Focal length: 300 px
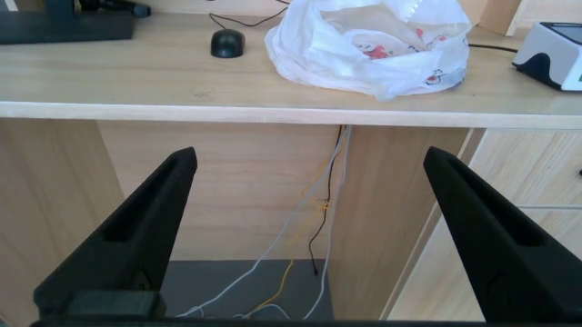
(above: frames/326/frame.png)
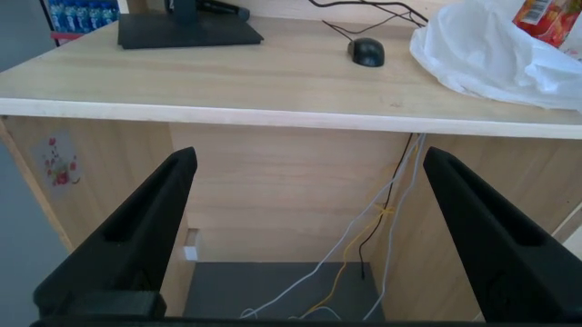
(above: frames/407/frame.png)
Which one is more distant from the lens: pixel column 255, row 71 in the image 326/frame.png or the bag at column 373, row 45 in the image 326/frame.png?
bag at column 373, row 45 in the image 326/frame.png
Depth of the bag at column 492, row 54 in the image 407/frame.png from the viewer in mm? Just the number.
339
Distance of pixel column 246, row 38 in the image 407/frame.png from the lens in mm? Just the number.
483
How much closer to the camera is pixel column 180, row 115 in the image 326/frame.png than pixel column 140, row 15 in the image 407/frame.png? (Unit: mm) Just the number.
204
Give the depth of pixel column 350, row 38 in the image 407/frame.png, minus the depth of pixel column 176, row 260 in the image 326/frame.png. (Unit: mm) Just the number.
-621
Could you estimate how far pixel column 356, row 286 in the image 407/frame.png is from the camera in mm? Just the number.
1124
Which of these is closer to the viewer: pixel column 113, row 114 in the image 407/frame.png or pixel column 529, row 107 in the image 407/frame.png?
pixel column 113, row 114 in the image 407/frame.png
